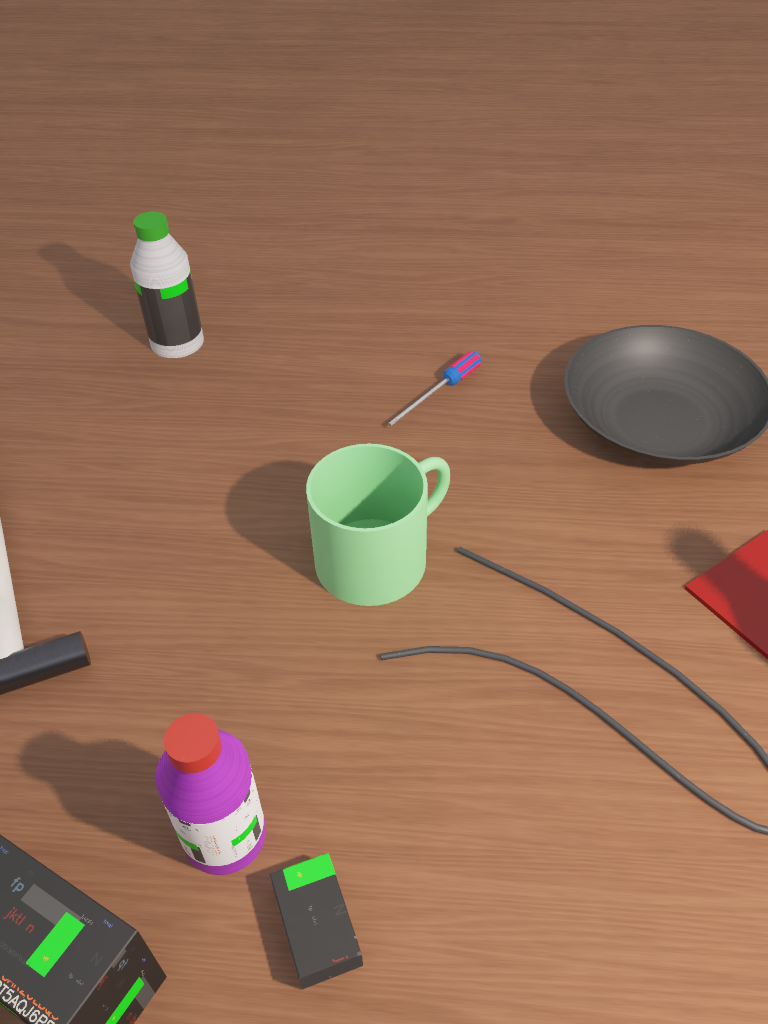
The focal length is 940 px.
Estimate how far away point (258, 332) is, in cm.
97.0
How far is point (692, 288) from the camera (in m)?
1.01
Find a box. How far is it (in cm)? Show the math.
Pixel: (316, 921)
Opposite edges: (296, 864), (333, 976)
Size in pixels = sqrt((333 - 296)^2 + (976 - 864)^2) = 118 px
Real size ≈ 6.6 cm
Distance = focal length * real size / size in pixels = 940 * 6.6 / 118 = 52.6 cm
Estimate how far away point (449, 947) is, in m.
0.56
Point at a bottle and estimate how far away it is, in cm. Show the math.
Pixel: (210, 795)
Opposite edges: (165, 806), (254, 781)
Size in pixels = sqrt((254 - 165)^2 + (806 - 781)^2) = 92 px
Real size ≈ 5.2 cm
Distance = focal length * real size / size in pixels = 940 * 5.2 / 92 = 53.1 cm
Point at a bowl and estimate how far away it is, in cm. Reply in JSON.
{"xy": [668, 394], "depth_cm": 88.7}
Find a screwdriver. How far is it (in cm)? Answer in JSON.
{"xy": [449, 378], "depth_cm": 89.7}
